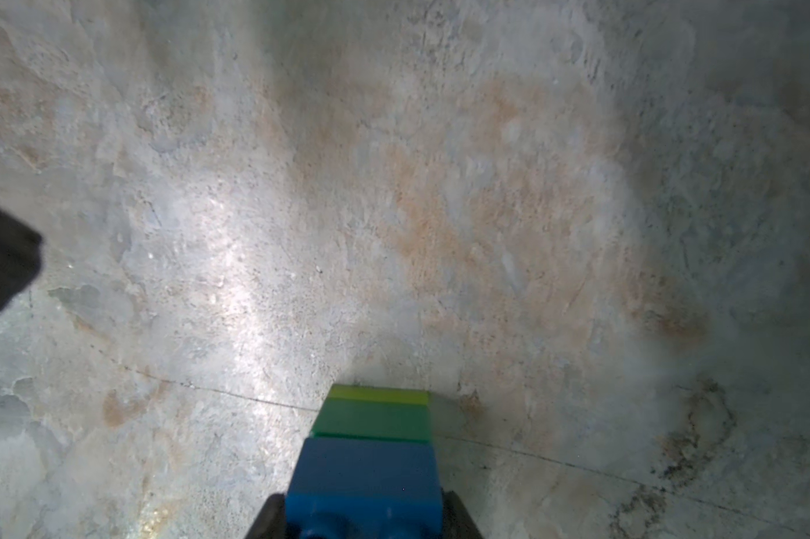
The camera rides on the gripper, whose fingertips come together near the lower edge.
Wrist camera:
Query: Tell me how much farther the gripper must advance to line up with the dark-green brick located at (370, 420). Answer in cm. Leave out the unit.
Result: 2
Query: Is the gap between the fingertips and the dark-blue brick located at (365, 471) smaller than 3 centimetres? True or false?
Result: true
